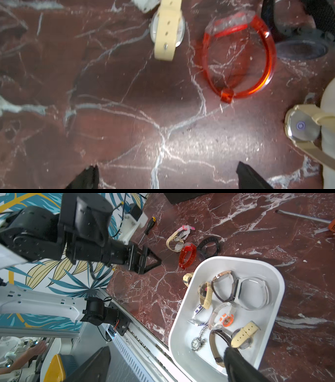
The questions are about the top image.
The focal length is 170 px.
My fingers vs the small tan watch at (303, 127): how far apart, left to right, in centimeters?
14 centimeters right
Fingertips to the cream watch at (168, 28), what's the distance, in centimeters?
8 centimeters
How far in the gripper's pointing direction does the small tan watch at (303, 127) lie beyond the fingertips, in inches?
3 inches
